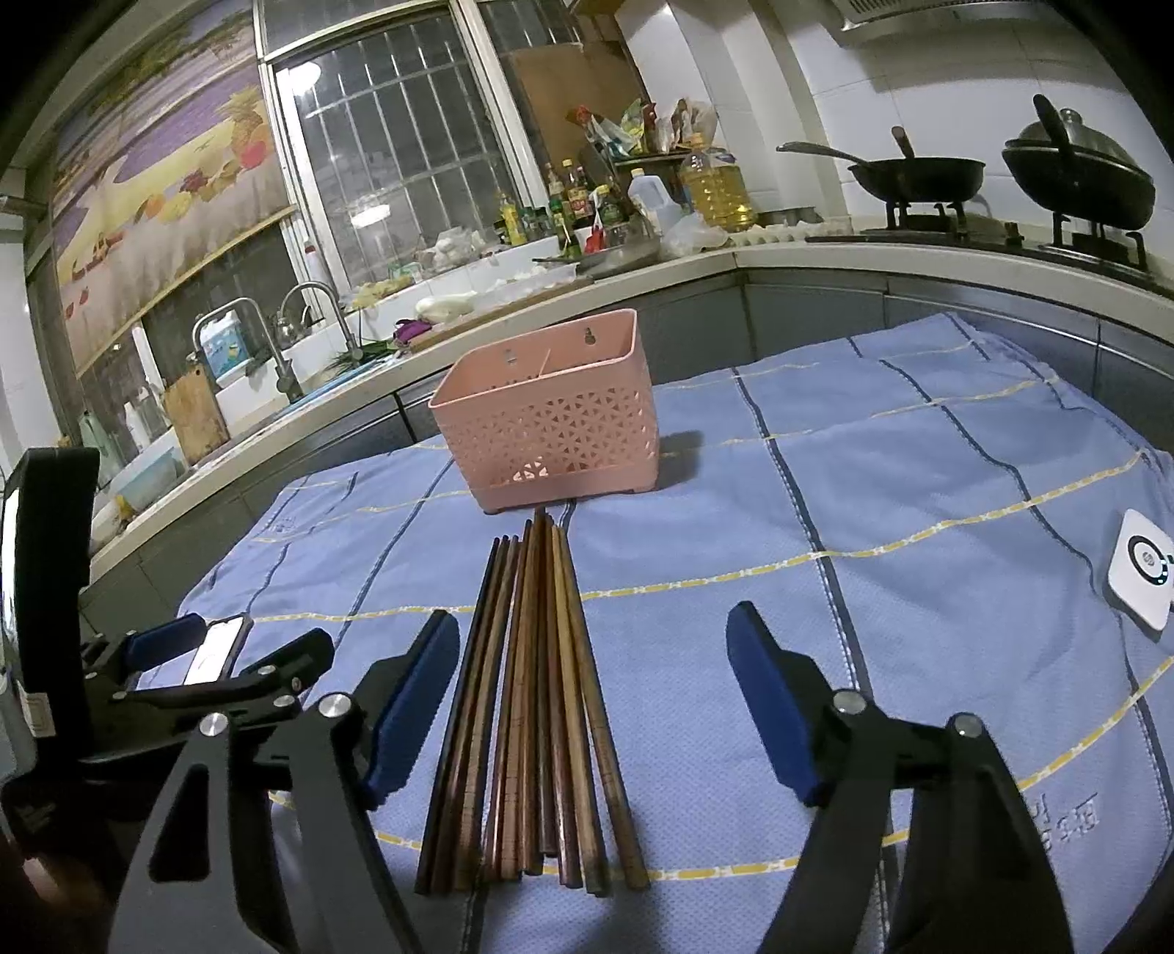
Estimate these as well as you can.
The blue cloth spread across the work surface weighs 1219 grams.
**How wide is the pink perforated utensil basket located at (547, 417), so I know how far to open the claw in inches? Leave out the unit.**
6.4

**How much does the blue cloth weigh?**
1219 grams

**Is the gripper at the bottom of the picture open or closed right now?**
The gripper is open.

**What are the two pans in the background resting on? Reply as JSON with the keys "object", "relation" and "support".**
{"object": "two pans", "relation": "on", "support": "gas stove"}

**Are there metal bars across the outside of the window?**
Yes, there are metal bars across the window.

